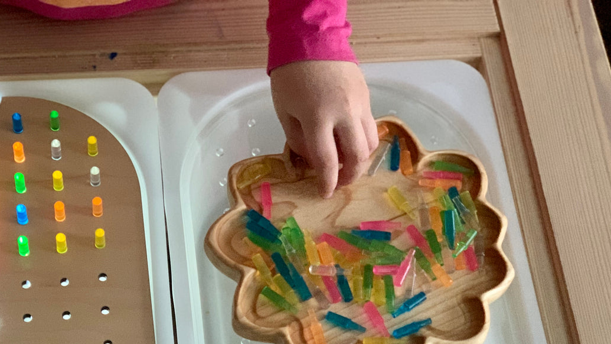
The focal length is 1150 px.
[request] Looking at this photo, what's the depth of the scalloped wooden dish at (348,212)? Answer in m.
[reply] 1.015
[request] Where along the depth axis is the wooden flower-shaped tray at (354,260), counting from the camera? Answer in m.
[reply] 0.992
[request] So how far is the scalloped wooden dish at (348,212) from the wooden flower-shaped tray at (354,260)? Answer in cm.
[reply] 5.0
